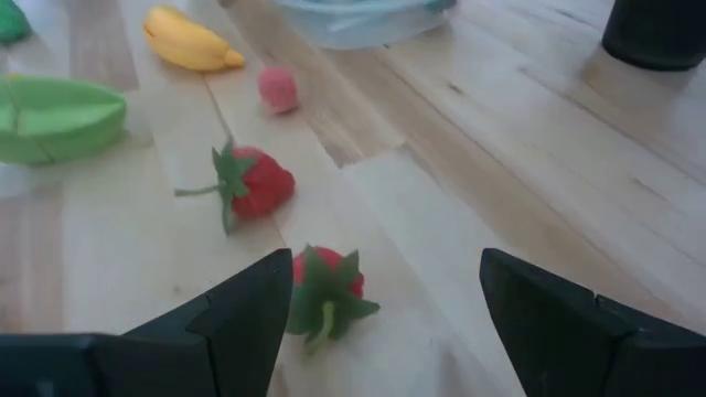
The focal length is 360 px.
Question: Tell me the name of whichever is farther from the gripper's fingertips, the yellow banana or the strawberry located at (329, 303).
Answer: yellow banana

Question: Is the small pink berry to the right or left of the gripper in the image?
Answer: left

Question: Which is it for the small pink berry to reach the strawberry located at (329, 303): farther from the camera, or closer to it?
Answer: closer

Question: For the gripper to back away from the small pink berry, is the correct image-space direction up or down?
Answer: down

